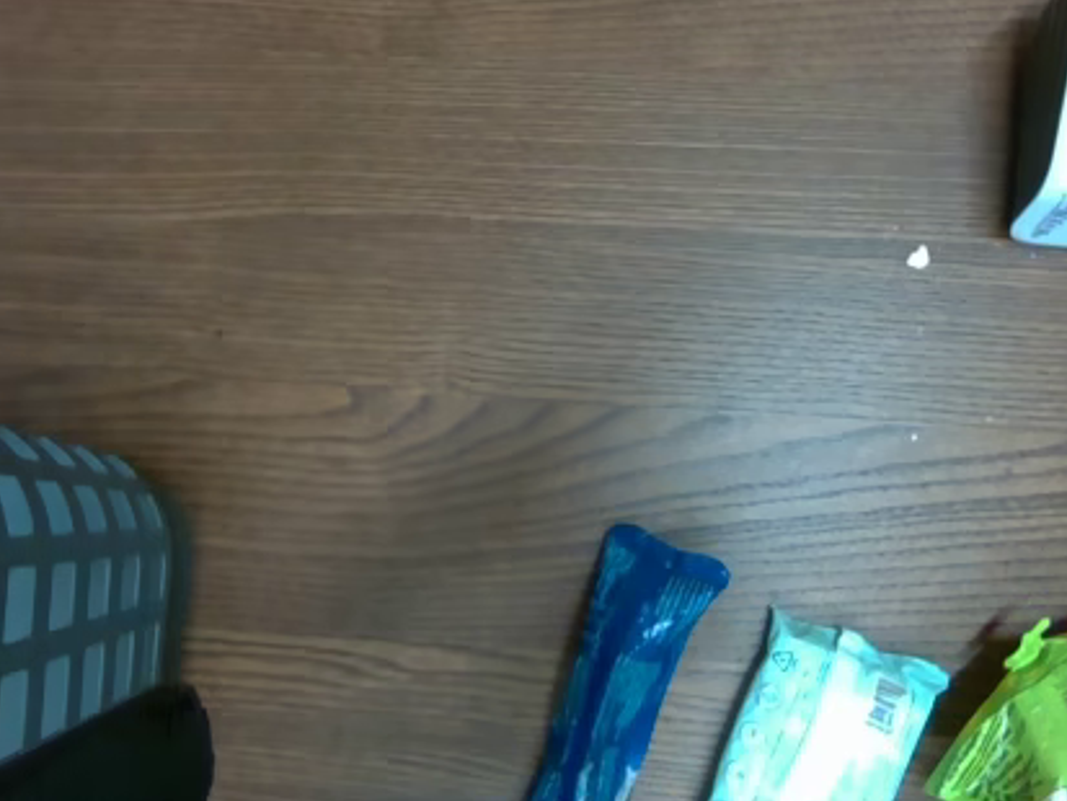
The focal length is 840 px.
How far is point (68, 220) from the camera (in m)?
0.426
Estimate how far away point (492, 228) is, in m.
0.422
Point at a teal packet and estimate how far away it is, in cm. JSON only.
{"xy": [838, 701], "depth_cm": 37.3}
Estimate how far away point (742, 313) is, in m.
0.416
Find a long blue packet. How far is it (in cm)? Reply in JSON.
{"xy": [662, 585], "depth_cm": 37.7}
